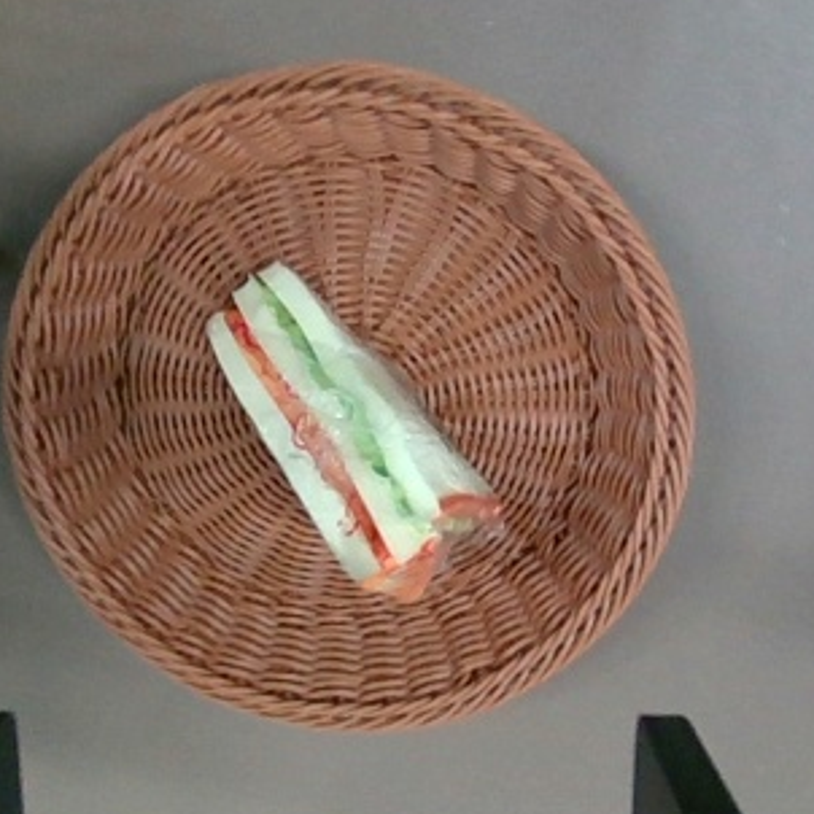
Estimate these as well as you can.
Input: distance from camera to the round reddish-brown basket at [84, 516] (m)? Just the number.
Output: 0.477
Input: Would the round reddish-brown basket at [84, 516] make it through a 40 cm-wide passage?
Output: yes
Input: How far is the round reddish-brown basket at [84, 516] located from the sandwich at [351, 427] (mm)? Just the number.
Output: 154
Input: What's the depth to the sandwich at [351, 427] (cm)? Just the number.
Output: 40.2
